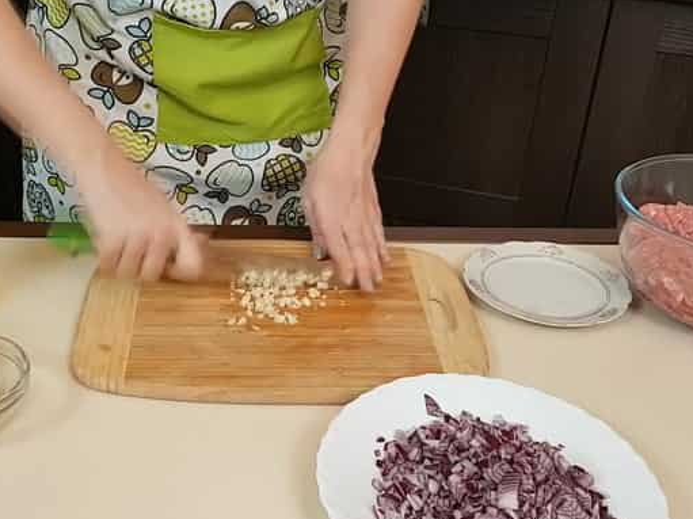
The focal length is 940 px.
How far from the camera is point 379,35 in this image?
111cm

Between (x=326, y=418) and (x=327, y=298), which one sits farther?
(x=327, y=298)

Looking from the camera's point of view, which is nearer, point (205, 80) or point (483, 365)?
point (483, 365)

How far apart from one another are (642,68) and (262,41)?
0.92 m

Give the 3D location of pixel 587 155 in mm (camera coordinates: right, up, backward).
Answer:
(474, 206, -1898)

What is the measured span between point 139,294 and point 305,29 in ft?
1.38

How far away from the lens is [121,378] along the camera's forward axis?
0.82m

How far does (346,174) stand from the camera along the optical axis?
3.36ft

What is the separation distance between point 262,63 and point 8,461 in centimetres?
58

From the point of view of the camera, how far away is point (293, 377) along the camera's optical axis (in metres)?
0.84

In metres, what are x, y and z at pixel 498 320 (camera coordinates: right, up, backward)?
(0.15, -0.06, -0.96)

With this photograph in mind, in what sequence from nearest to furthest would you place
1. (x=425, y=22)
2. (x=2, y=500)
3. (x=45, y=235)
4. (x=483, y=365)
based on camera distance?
(x=2, y=500) → (x=483, y=365) → (x=45, y=235) → (x=425, y=22)

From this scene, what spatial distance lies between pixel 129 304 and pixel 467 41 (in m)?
1.14

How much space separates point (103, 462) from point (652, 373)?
509 millimetres

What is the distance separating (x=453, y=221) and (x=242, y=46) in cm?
103

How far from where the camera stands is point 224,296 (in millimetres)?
951

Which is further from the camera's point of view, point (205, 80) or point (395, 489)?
point (205, 80)

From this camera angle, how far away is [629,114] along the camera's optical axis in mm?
1837

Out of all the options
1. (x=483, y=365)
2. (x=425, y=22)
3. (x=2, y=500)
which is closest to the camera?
(x=2, y=500)

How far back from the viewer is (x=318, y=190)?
100 cm

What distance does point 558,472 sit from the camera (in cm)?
73

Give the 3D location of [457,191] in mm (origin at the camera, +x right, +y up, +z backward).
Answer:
(237, 145, -2042)

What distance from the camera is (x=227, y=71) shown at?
110 cm
